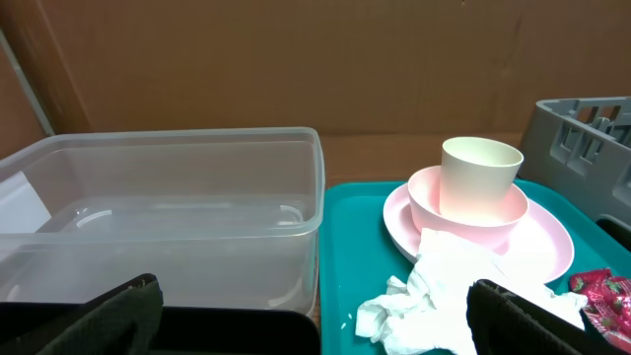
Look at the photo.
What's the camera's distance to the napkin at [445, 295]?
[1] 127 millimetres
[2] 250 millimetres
2

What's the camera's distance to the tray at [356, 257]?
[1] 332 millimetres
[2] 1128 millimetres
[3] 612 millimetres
1

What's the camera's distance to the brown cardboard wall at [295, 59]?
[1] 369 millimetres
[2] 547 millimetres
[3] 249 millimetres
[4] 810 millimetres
2

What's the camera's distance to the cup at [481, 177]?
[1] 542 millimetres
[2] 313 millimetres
2

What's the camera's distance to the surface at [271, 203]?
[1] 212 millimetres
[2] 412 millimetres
2

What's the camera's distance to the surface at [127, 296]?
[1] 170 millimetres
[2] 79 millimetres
2

